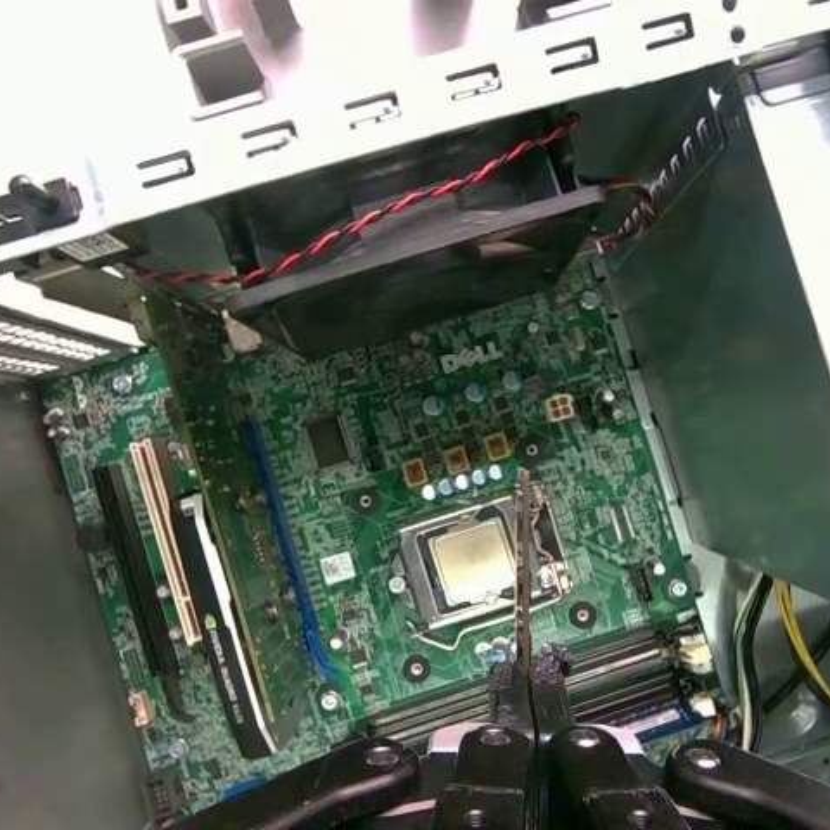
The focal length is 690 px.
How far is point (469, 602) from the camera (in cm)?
29.0
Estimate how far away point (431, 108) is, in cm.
14.2
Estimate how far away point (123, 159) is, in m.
0.139
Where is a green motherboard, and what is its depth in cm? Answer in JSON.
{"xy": [353, 466], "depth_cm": 29.5}
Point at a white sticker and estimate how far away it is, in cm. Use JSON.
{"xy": [338, 566], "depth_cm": 29.3}
